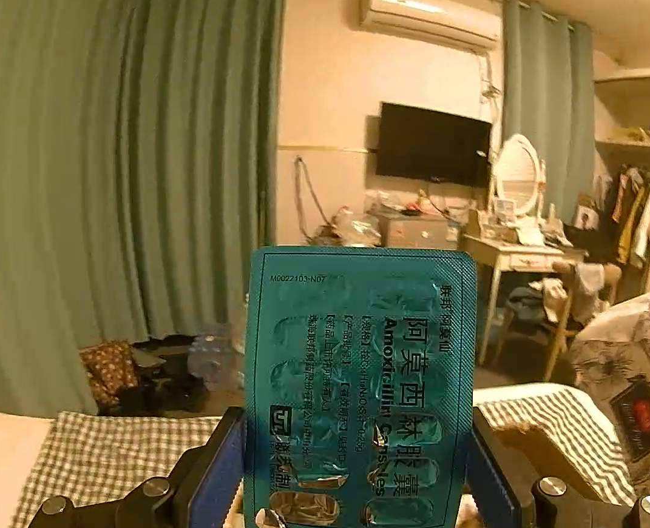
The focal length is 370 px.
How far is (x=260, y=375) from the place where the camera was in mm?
105

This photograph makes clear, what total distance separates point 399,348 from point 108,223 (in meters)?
2.050

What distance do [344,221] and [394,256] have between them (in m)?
1.749

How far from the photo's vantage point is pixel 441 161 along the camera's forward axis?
6.618ft

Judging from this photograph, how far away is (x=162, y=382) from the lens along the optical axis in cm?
154.6

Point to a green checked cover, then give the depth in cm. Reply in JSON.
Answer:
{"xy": [136, 467], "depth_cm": 45.0}

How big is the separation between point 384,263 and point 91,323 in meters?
1.864

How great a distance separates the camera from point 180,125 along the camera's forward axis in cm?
186.3

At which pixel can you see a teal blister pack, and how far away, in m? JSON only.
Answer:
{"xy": [361, 388], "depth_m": 0.098}

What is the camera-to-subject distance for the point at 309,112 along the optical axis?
1.932m

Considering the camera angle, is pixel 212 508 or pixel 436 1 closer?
pixel 212 508

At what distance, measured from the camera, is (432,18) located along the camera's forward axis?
1711 mm

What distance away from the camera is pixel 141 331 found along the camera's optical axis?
2021 mm

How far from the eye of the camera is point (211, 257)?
81.55 inches

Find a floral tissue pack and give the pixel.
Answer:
(646, 388)

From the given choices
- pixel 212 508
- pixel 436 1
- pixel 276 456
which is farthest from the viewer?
pixel 436 1

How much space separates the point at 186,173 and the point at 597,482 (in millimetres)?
2120

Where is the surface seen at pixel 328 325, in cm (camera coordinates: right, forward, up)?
(0.1, 10.4, -1.7)

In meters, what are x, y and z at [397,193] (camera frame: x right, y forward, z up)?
(0.403, 2.066, 0.407)

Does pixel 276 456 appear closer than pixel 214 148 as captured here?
Yes
